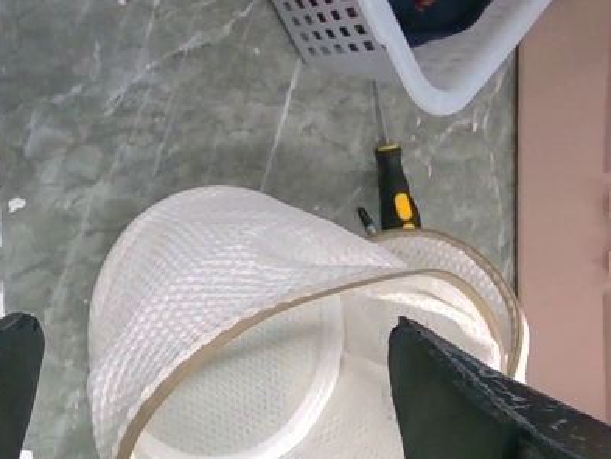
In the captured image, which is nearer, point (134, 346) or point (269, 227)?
point (134, 346)

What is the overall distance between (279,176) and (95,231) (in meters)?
0.132

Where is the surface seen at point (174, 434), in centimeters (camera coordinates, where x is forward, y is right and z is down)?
(36.1, -7.2, 11.3)

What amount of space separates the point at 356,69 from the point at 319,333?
0.159 metres

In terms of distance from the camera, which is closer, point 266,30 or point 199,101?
point 199,101

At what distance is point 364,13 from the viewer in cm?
32.9

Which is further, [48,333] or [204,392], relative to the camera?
[204,392]

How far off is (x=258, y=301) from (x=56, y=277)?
128 millimetres

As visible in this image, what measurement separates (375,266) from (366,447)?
4.56 inches

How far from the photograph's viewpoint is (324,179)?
45.6cm

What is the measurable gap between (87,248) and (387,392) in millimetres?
179

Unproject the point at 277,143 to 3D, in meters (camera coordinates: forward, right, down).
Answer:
(0.427, -0.019, -0.054)

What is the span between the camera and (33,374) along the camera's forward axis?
14.0 cm

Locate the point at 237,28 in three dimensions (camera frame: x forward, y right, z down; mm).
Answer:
(404, -42, -120)

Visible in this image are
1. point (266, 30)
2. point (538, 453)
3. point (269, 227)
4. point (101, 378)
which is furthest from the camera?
point (266, 30)

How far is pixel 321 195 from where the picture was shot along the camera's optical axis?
1.492 ft

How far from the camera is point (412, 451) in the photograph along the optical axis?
0.129m

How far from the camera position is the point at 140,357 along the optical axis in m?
0.237

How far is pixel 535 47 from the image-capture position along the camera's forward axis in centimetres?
60.7

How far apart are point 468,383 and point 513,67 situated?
1.870 feet

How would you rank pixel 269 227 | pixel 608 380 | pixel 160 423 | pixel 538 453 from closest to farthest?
pixel 538 453
pixel 269 227
pixel 160 423
pixel 608 380

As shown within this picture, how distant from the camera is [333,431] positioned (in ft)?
1.248

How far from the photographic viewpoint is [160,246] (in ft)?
0.977
